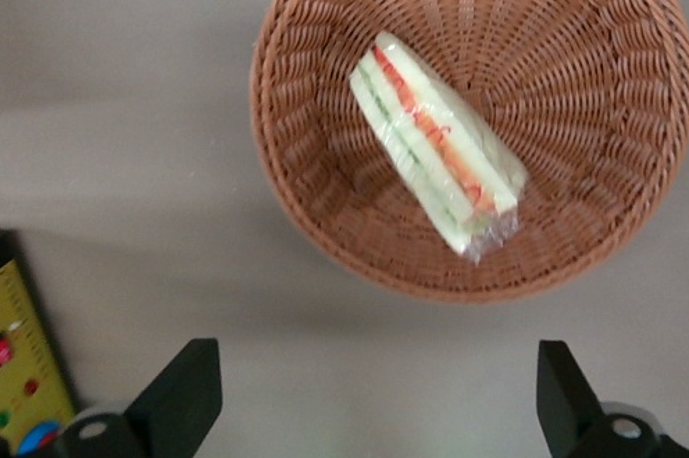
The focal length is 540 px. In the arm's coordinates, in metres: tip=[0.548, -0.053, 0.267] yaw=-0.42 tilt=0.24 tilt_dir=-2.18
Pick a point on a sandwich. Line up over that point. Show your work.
Sandwich: at (436, 146)
Where the gripper would land: (414, 146)
Gap right in the image ~ 0.014 m
Gap up in the image ~ 0.002 m
Image right, in the arm's axes = (cos(yaw), sin(yaw)) = (cos(-0.42), sin(-0.42)) = (0.913, -0.408)
Image up, in the arm's axes = (-sin(yaw), cos(yaw)) = (0.408, 0.913)
Move = gap right * image right + gap up * image up = 0.014 * (0.913, -0.408) + 0.002 * (0.408, 0.913) = (0.014, -0.004) m
New position = tip + move = (0.548, -0.053) + (0.014, -0.004) = (0.562, -0.057) m
Length of the move = sqrt(0.014**2 + (-0.004)**2) = 0.015 m
Already lined up (within 0.02 m)? 0.015 < 0.02, so yes
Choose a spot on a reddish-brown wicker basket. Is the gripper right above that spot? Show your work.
Reddish-brown wicker basket: at (600, 43)
Where the gripper would land: (414, 146)
Gap right in the image ~ 0.127 m
Gap up in the image ~ 0.050 m
Image right, in the arm's axes = (cos(yaw), sin(yaw)) = (cos(-0.42), sin(-0.42)) = (0.913, -0.408)
Image up, in the arm's axes = (-sin(yaw), cos(yaw)) = (0.408, 0.913)
Move = gap right * image right + gap up * image up = 0.127 * (0.913, -0.408) + 0.050 * (0.408, 0.913) = (0.136, -0.006) m
New position = tip + move = (0.548, -0.053) + (0.136, -0.006) = (0.684, -0.059) m
Length of the move = sqrt(0.136**2 + (-0.006)**2) = 0.136 m
Lined up (within 0.02 m)? 0.136 >= 0.02, so no
